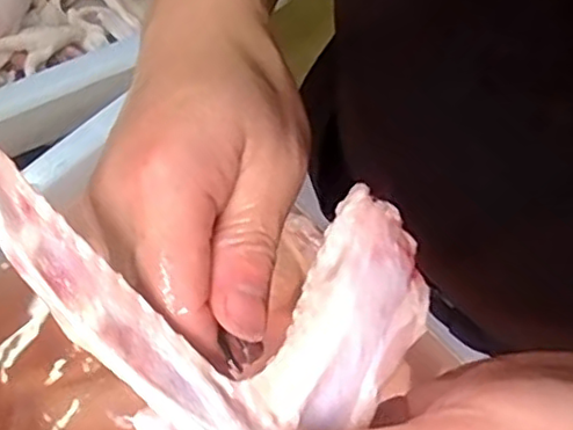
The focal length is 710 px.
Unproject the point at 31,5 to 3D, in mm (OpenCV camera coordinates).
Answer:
(-225, -187, 609)

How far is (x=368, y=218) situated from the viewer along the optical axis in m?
0.225

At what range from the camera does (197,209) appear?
0.210 meters

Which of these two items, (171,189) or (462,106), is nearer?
(171,189)

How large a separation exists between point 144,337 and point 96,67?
0.375 metres

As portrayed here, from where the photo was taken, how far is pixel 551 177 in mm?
298

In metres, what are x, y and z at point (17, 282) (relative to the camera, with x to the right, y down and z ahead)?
(-0.197, 0.049, 0.499)

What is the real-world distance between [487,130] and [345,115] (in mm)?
66

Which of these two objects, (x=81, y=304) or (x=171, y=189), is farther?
(x=171, y=189)

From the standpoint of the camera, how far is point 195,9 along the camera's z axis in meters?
0.252

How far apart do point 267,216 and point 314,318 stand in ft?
0.115

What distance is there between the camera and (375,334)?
0.719ft

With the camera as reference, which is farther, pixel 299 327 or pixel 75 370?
pixel 75 370

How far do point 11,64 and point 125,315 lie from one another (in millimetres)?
489

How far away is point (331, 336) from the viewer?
0.702 ft

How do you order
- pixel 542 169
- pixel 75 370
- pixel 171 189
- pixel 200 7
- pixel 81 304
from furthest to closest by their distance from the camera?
1. pixel 75 370
2. pixel 542 169
3. pixel 200 7
4. pixel 171 189
5. pixel 81 304

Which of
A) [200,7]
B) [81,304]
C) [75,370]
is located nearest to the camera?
[81,304]

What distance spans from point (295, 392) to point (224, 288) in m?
0.037

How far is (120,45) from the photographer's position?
0.533 metres

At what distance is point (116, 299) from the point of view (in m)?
0.191

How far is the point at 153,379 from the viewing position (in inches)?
7.55

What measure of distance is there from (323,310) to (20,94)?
36.8cm

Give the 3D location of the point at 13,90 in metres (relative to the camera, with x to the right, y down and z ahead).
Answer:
(-0.198, -0.091, 0.498)
